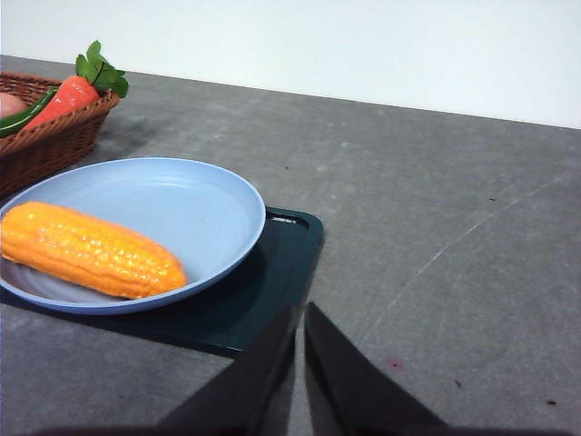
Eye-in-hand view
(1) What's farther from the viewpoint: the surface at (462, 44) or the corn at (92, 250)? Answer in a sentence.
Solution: The surface at (462, 44) is further.
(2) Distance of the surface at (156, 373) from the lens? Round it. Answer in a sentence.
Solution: Its depth is about 9 in.
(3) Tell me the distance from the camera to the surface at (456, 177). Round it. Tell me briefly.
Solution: Somewhere near 18 in.
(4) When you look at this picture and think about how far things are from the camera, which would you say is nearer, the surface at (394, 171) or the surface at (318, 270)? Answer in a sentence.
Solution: It looks like the surface at (318, 270) is nearer.
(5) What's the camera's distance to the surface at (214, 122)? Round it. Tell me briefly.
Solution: 23 in or so.
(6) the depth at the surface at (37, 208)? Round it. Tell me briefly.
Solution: 11 in, roughly.
